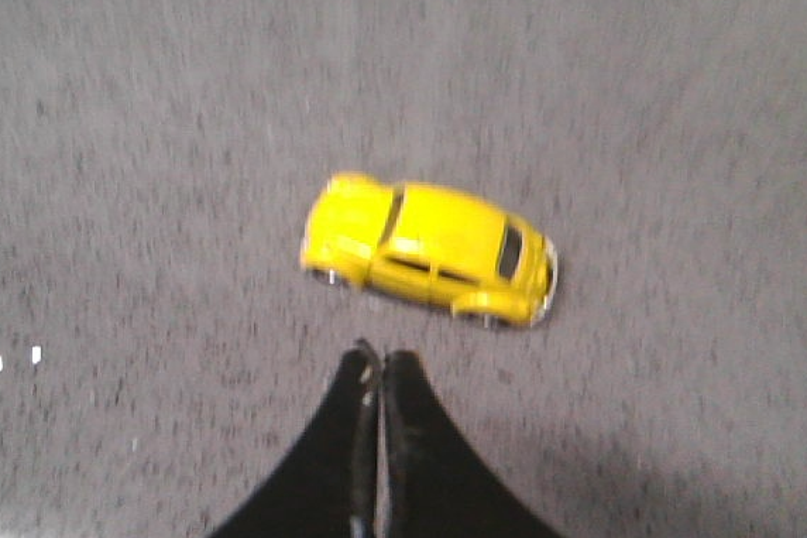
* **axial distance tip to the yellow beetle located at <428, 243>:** 15.2 centimeters
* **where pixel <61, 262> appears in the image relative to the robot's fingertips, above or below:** Above
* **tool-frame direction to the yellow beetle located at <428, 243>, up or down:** Down
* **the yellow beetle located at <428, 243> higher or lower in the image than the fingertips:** Higher
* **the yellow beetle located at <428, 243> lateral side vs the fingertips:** Right
